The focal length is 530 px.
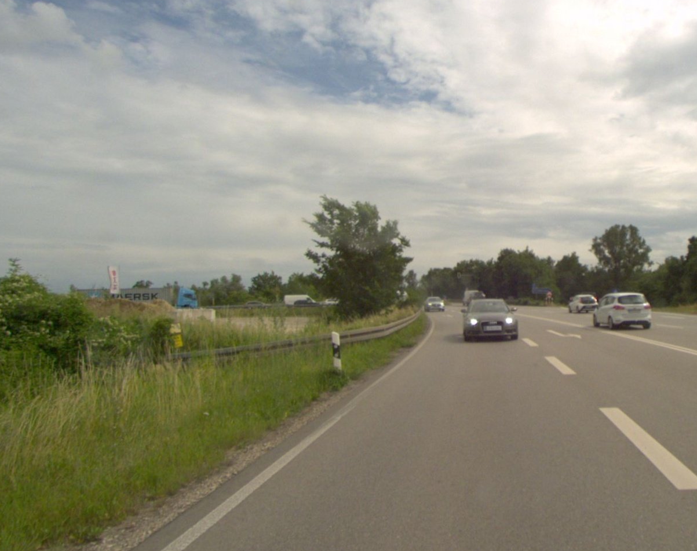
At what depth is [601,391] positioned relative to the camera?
786 centimetres

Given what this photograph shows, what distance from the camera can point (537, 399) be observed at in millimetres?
7774

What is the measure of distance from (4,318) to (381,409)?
8683 mm

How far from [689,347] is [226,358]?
12104 millimetres

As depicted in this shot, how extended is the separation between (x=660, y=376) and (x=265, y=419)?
7.01 m

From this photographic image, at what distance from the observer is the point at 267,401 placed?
869 cm

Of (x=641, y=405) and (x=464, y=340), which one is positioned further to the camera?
(x=464, y=340)

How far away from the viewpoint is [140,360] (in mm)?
13120

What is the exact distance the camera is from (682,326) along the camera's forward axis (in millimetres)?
20907

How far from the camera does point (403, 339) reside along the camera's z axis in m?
17.4

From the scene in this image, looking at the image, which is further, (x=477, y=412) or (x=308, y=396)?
(x=308, y=396)

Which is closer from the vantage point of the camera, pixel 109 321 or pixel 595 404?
pixel 595 404

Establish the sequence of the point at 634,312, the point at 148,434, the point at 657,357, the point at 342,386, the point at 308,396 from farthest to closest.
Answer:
the point at 634,312 > the point at 657,357 > the point at 342,386 > the point at 308,396 > the point at 148,434

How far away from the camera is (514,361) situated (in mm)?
12558

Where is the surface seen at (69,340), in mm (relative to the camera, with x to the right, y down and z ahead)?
(-5596, 1445, 13438)

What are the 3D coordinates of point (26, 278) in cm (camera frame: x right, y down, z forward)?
(-690, 13, 1468)

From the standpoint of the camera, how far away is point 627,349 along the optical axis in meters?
13.5

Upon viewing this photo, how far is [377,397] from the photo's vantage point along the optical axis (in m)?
9.00

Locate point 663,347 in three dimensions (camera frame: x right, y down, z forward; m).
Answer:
(9.02, 2.04, 13.30)

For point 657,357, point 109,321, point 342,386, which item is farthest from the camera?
point 109,321

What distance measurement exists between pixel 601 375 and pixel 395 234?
73.8 feet

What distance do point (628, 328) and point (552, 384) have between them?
443 inches

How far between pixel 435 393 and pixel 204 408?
3.53m
